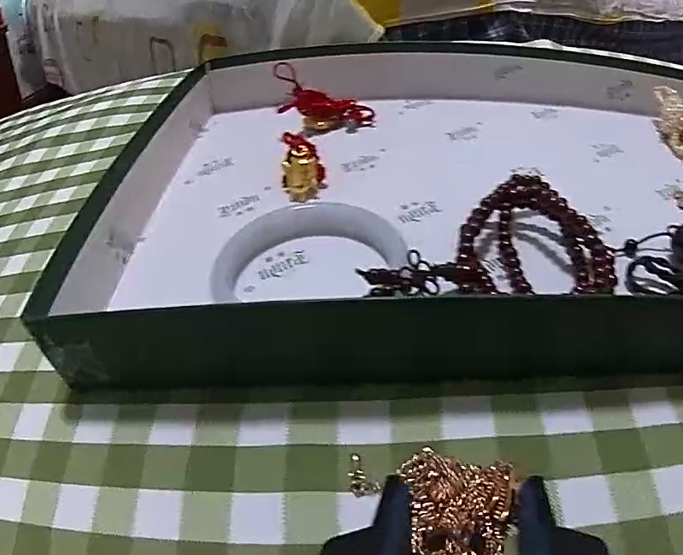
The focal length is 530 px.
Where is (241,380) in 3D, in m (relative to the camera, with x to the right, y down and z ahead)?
(-0.031, 0.030, 0.155)

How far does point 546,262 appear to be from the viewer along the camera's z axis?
186mm

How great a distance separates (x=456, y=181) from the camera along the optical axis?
0.754 ft

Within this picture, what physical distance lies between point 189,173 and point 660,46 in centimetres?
106.9

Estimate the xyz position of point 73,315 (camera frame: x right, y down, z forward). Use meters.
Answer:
(-0.077, 0.008, 0.137)

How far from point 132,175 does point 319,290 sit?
105mm

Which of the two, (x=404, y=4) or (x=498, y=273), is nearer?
(x=498, y=273)

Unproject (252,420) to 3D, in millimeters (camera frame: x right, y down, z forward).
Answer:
(-27, 40, 148)

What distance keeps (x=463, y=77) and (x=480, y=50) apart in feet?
0.065

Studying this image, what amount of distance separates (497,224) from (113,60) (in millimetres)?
1042

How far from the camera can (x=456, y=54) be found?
0.936 feet

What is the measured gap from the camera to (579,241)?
0.595 feet

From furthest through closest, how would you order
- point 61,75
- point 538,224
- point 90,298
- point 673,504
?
point 61,75 > point 538,224 > point 90,298 > point 673,504

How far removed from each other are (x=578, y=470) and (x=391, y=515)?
5.9 cm

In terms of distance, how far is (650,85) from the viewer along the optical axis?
0.905 ft

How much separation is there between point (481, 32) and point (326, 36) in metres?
0.211

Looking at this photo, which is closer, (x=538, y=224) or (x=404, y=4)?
(x=538, y=224)

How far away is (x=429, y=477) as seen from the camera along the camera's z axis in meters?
0.125

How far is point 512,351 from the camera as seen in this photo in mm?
140

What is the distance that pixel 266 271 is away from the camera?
19.5 centimetres

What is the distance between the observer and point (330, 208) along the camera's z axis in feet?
0.679

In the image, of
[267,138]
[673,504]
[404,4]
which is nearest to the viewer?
[673,504]

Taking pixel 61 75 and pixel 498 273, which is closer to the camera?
pixel 498 273
